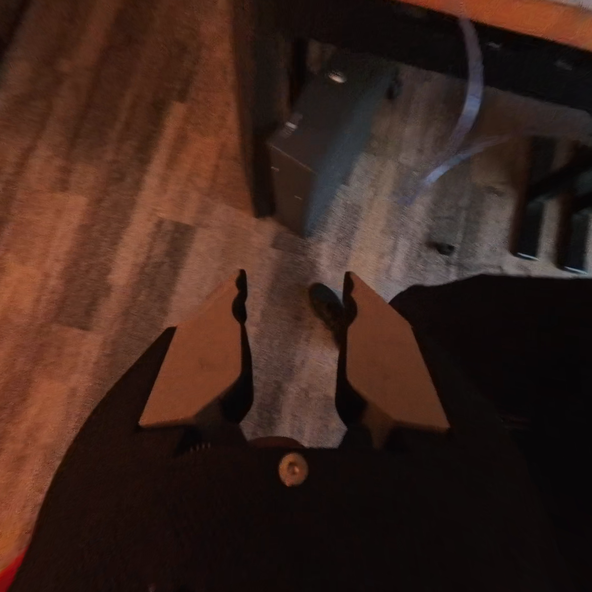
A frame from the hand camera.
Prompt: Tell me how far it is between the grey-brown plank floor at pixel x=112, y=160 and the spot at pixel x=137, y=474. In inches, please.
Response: 52.8 in

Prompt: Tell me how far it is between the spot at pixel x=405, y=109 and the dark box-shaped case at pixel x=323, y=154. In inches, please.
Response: 31.7 in

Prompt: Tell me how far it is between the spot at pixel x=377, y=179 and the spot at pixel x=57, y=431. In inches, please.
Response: 61.6 in

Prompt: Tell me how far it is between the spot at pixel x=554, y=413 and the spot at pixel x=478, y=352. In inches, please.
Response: 3.6 in

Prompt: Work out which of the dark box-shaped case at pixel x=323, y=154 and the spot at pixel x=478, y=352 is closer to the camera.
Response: The spot at pixel x=478, y=352

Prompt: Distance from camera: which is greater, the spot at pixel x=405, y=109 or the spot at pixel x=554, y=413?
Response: The spot at pixel x=405, y=109

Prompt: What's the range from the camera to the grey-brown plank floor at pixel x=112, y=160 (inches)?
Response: 40.1 in

